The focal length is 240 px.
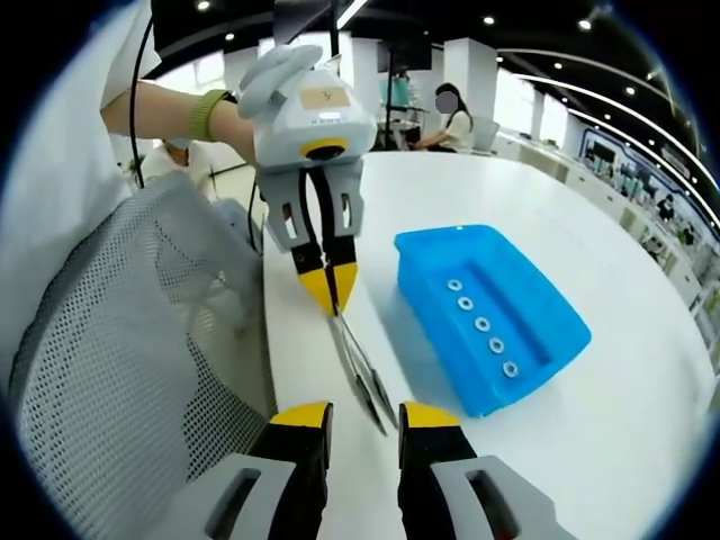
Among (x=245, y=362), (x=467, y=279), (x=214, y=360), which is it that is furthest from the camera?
(x=467, y=279)

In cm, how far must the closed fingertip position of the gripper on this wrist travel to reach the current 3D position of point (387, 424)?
4.0

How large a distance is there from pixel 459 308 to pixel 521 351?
74mm

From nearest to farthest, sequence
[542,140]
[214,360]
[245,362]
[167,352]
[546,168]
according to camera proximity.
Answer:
[167,352], [214,360], [245,362], [546,168], [542,140]

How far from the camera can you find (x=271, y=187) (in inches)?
6.05

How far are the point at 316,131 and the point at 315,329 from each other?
0.155 meters

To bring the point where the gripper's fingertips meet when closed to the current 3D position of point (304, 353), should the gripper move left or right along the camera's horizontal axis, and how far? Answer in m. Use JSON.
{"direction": "left", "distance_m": 0.052}

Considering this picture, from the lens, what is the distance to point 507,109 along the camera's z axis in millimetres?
3226

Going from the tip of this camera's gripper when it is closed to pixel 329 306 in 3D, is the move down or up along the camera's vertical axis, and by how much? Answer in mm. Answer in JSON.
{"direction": "up", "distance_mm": 45}

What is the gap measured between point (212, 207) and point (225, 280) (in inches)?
3.54

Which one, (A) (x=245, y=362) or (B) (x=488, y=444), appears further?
(A) (x=245, y=362)

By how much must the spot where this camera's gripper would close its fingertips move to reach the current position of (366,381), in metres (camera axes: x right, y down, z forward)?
(-0.002, 0.009, 0.043)

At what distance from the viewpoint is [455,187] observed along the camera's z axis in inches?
18.12

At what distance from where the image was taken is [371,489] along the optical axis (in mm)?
110

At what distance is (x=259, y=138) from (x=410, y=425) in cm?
16.6

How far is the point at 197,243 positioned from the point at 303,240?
116 millimetres

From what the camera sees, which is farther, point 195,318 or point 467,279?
point 467,279

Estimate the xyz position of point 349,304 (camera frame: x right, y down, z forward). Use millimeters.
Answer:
(-13, 16, 224)

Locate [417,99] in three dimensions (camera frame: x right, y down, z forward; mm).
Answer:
(431, -1476, 1400)

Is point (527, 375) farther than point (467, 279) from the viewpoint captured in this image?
No

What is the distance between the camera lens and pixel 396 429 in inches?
5.56

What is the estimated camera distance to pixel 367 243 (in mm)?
295

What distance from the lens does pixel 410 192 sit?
16.64 inches

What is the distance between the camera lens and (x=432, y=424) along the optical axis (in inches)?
3.16

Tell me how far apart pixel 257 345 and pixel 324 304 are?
79 millimetres

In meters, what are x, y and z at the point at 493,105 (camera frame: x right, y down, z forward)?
(2.166, -3.032, 2.624)

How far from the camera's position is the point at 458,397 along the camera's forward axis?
0.155 metres
